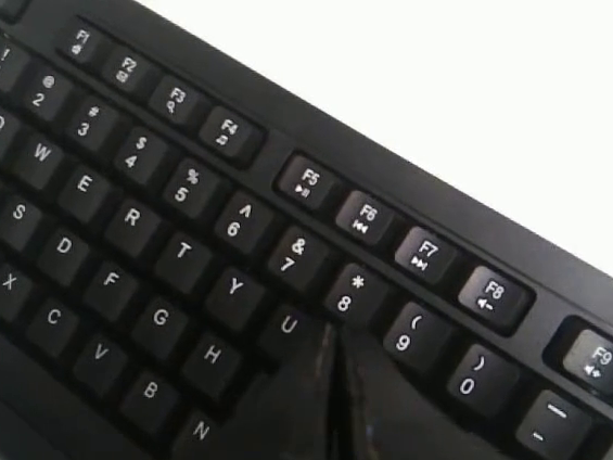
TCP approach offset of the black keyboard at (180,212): 5 centimetres.
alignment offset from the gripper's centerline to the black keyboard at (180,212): Left: 4 centimetres and up: 3 centimetres.
